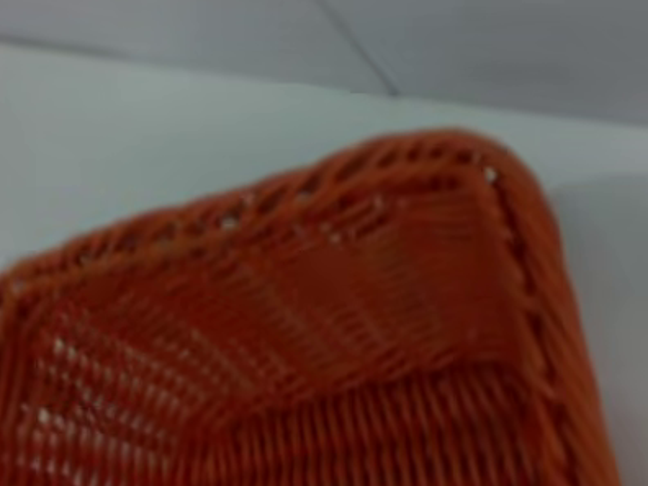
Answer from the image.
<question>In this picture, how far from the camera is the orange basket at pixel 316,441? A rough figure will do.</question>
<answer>334mm</answer>
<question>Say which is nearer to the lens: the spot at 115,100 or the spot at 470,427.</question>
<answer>the spot at 470,427</answer>
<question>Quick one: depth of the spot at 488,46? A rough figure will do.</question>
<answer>325mm</answer>
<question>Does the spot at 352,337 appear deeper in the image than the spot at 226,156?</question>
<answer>no</answer>
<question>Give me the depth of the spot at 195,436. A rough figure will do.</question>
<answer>357mm</answer>
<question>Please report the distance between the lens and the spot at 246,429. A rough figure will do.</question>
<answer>351mm</answer>
